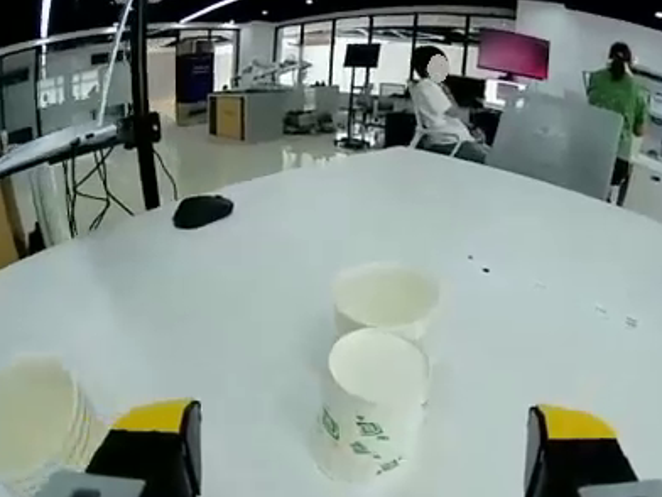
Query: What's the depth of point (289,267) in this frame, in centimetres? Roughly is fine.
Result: Approx. 42 centimetres.
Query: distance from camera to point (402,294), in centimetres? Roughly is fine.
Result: Approx. 23 centimetres.
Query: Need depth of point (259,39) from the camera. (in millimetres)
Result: Approx. 5220 millimetres.
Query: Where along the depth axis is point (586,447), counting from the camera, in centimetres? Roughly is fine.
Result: Approx. 7 centimetres.
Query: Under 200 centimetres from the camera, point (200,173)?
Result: Nope.
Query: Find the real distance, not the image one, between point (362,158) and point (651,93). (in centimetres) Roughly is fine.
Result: Approx. 450 centimetres.
